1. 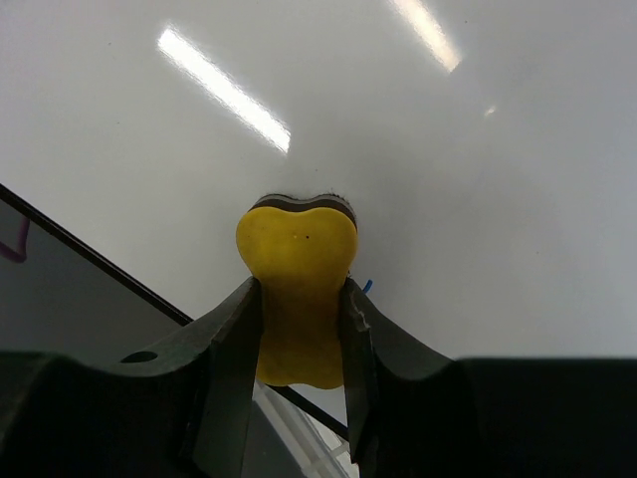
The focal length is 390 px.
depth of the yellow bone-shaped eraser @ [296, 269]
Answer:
The camera is separated from the yellow bone-shaped eraser @ [296, 269] by 0.13 m.
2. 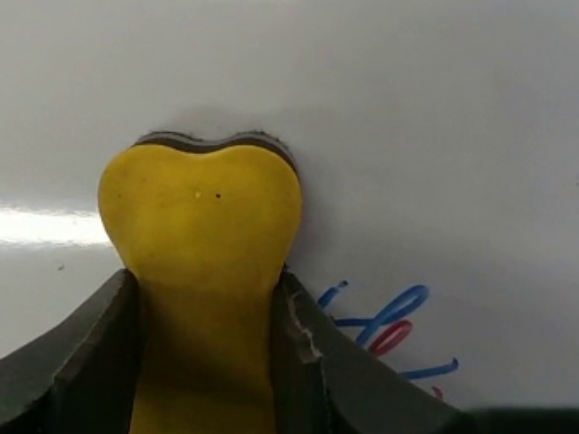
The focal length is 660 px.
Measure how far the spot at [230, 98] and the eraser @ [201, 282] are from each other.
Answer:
The distance separating the spot at [230, 98] and the eraser @ [201, 282] is roughly 0.05 m.
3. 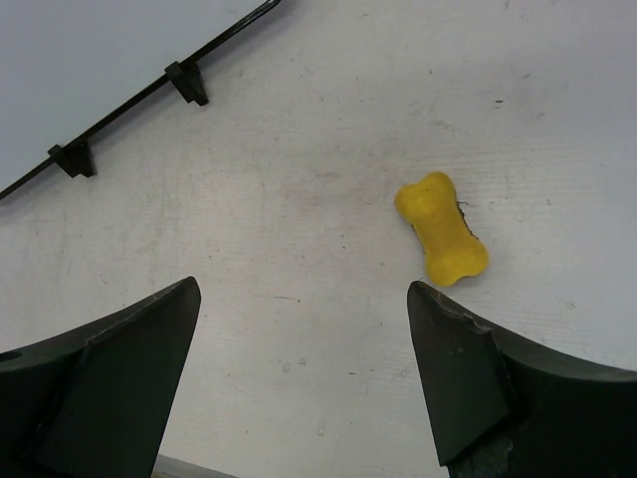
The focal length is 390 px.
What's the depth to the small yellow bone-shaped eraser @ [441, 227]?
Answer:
Measured from the camera, the small yellow bone-shaped eraser @ [441, 227] is 0.25 m away.
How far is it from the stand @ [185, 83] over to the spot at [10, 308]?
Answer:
A string stretched from the stand @ [185, 83] to the spot at [10, 308] would measure 0.34 m.
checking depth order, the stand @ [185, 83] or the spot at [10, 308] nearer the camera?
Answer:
Comparing how far the stand @ [185, 83] and the spot at [10, 308] are from the camera, the nearer is the stand @ [185, 83].
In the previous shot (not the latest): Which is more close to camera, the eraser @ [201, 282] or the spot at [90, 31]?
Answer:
Of the two, the eraser @ [201, 282] and the spot at [90, 31], the one nearest the camera is the eraser @ [201, 282].
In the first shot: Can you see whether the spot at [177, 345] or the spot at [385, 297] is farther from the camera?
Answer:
Of the spot at [177, 345] and the spot at [385, 297], the one with the larger depth is the spot at [385, 297].
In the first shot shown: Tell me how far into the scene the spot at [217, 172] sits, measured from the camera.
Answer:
Measured from the camera, the spot at [217, 172] is 0.15 m away.
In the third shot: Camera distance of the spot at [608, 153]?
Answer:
The spot at [608, 153] sits 0.24 m from the camera.
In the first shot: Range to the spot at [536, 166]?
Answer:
The camera is separated from the spot at [536, 166] by 0.15 m.
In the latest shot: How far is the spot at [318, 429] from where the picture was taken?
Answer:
Relative to the camera, the spot at [318, 429] sits at a depth of 0.30 m.
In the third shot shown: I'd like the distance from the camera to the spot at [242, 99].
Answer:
The distance from the camera to the spot at [242, 99] is 0.33 m.
